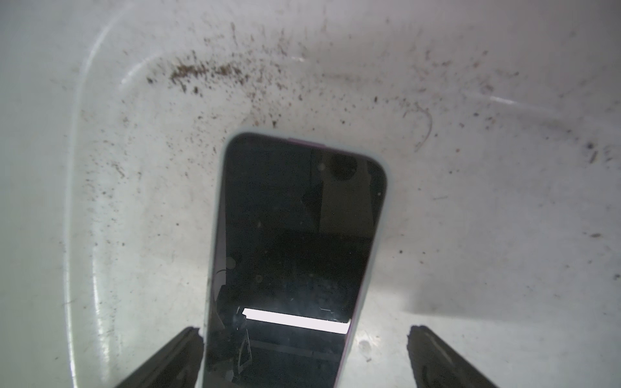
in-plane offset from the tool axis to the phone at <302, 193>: 2 mm to the left, then 48 mm up
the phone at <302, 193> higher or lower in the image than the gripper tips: higher
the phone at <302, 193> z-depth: 98 mm
